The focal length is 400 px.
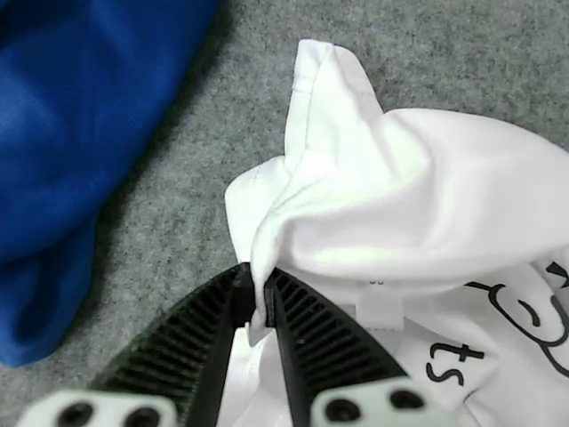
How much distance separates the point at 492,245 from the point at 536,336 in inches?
1.74

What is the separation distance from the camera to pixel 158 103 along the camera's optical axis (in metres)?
0.157

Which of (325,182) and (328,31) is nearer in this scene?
(325,182)

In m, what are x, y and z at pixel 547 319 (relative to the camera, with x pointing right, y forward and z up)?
(0.100, 0.148, -0.040)

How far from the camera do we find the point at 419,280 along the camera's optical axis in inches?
5.48

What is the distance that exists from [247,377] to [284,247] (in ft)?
0.172

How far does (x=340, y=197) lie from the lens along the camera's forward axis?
133 mm

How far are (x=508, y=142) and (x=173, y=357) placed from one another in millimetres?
126

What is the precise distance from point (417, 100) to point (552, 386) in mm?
120

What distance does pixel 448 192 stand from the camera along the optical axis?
0.136m

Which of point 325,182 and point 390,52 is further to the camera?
point 390,52

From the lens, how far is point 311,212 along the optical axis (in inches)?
5.17

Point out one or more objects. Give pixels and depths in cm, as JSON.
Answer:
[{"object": "white shirt", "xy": [418, 205], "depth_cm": 13.4}, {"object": "blue shirt", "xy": [81, 116], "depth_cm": 14.2}]

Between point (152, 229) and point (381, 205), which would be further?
point (152, 229)

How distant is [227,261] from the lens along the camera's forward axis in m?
0.164

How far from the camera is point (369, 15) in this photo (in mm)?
174

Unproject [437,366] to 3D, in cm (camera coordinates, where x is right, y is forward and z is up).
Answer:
(6.0, 14.9, -5.8)

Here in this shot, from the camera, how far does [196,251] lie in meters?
0.165
